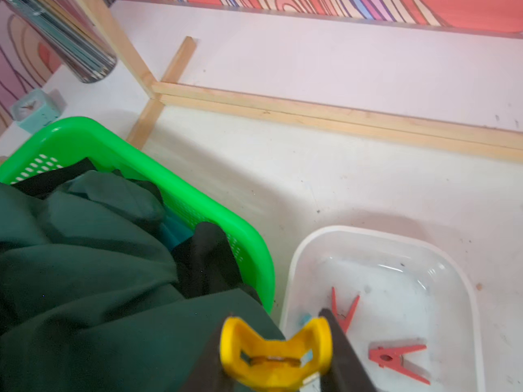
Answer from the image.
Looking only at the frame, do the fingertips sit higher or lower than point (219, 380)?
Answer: higher
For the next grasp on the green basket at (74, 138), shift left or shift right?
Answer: left
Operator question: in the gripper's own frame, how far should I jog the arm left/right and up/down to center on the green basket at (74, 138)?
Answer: 288 mm left / 43 mm down
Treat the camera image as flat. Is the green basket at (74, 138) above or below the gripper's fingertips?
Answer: above
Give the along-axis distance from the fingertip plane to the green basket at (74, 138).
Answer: 289 mm
